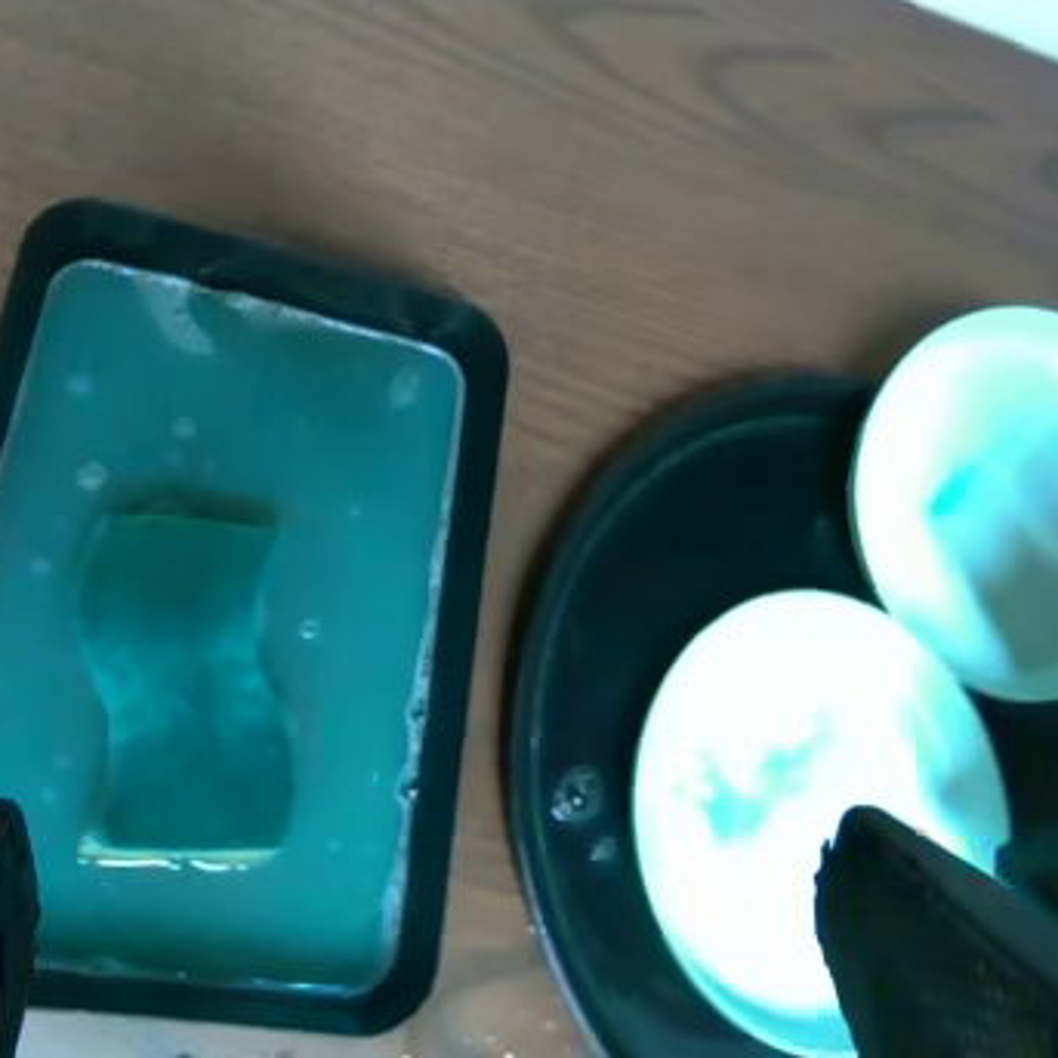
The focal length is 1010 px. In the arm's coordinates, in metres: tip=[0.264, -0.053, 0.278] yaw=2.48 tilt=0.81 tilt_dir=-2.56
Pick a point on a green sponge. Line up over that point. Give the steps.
Green sponge: pixel (192, 797)
Going straight down, the gripper lands at: (171, 824)
Error right in the image ≈ 0.007 m
Error up in the image ≈ 0.009 m
Image right, in the arm's axes = (cos(yaw), sin(yaw)) = (cos(2.48), sin(2.48)) = (-0.789, 0.614)
Image up, in the arm's axes = (-sin(yaw), cos(yaw)) = (-0.614, -0.789)
Move = error right · image right + error up · image up = 0.007 · (-0.789, 0.614) + 0.009 · (-0.614, -0.789) = (-0.011, -0.003) m
Target = tip + move = (0.264, -0.053) + (-0.011, -0.003) = (0.253, -0.056) m
Length of the move = √((-0.011)² + (-0.003)²) = 0.011 m
Lined up before moving (within 0.02 m)? 0.011 < 0.02, so yes
